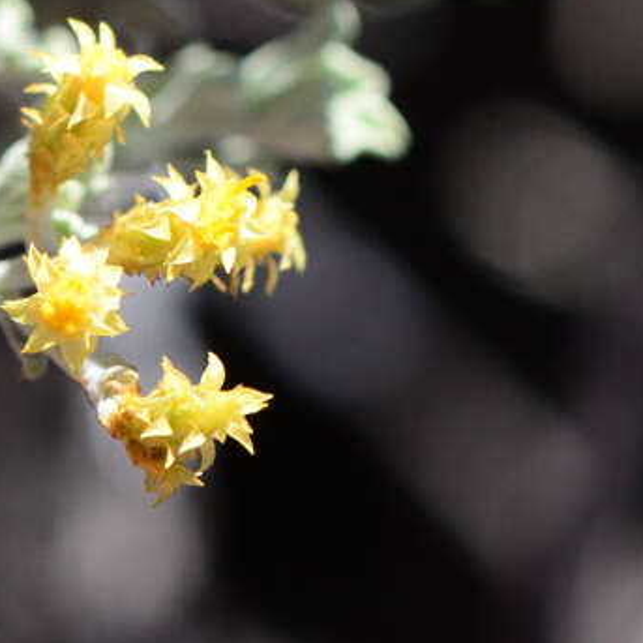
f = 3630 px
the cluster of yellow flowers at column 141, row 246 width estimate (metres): 0.009
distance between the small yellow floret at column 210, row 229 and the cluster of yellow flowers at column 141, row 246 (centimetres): 0.2
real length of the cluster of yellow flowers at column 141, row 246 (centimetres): 1.4
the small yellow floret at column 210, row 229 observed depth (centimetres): 10.9
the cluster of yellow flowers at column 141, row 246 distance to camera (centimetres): 10.9
